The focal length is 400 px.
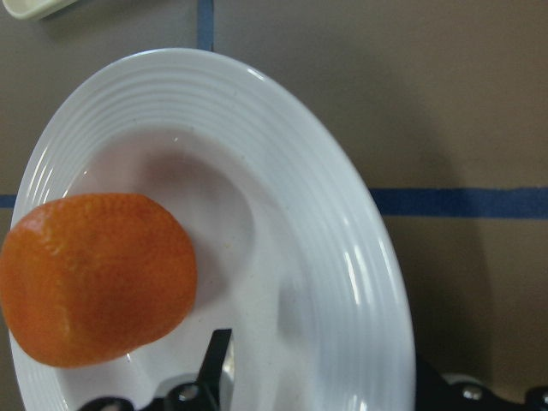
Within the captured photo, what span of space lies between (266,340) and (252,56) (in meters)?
0.121

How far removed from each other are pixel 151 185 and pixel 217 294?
2.31 inches

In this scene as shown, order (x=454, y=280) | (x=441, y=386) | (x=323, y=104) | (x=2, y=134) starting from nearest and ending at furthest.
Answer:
(x=441, y=386)
(x=454, y=280)
(x=323, y=104)
(x=2, y=134)

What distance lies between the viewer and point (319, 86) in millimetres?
159

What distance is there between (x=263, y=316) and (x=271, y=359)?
0.055 feet

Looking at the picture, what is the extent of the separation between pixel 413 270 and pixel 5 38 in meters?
0.325

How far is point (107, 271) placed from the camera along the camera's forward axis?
14.7 cm

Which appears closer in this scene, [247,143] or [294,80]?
[247,143]

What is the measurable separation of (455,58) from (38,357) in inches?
7.31

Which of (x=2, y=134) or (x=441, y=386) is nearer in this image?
(x=441, y=386)

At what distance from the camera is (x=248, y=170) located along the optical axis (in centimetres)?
14.6

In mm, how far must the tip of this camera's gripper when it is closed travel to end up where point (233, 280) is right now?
41

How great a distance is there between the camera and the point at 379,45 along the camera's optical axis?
146 mm

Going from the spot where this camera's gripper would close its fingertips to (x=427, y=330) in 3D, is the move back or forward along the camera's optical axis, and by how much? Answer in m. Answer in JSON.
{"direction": "back", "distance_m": 0.022}

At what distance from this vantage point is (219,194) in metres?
0.166

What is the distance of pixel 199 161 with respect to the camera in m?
0.163

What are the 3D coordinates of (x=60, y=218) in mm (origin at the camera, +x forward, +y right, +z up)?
(149, -81, -5)

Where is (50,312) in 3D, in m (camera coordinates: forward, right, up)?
(0.142, -0.081, -0.038)

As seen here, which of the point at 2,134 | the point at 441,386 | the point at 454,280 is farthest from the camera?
the point at 2,134

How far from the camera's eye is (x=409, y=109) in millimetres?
141

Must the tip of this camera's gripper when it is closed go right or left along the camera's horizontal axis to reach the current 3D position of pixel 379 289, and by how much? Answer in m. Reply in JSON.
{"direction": "right", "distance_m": 0.018}

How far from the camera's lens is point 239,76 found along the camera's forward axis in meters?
0.139

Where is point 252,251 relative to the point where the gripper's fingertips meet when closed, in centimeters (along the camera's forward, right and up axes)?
(0.2, -2.2, 4.0)

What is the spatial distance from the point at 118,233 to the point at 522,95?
0.487ft

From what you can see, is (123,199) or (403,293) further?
(123,199)

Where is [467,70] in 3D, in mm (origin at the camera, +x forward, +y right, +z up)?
(131, 63, 45)

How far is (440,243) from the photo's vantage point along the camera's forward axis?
0.136m
